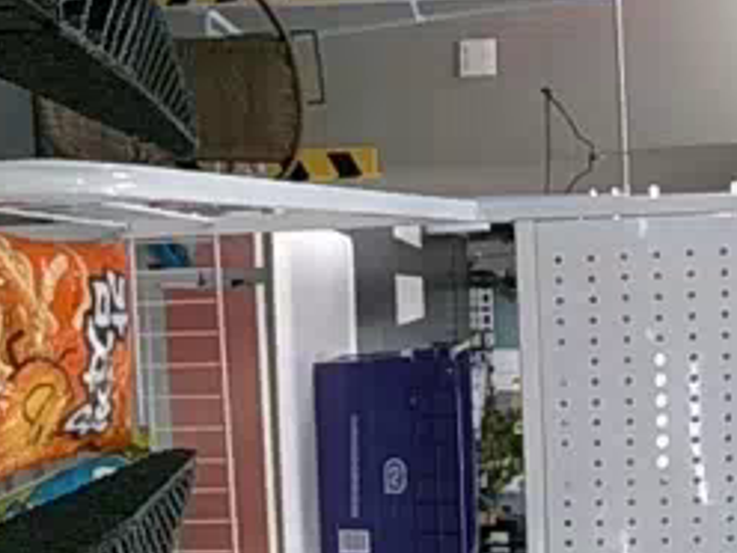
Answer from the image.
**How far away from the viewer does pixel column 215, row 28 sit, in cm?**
approximately 197.8 cm

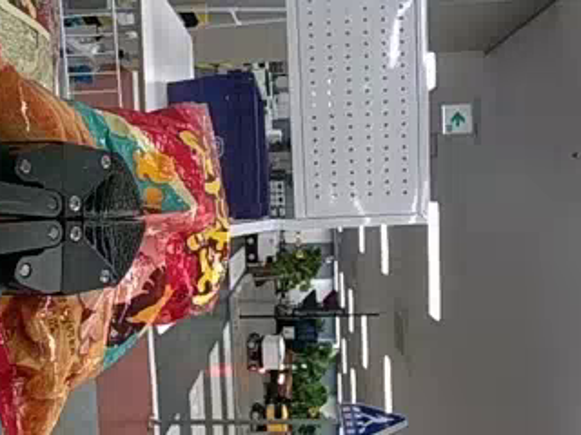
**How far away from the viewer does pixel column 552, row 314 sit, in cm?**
approximately 229.0 cm

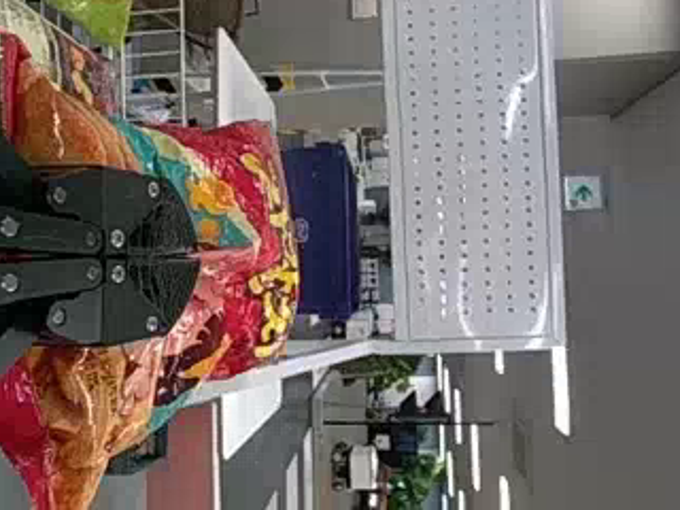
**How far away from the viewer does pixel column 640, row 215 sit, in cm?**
approximately 258.8 cm

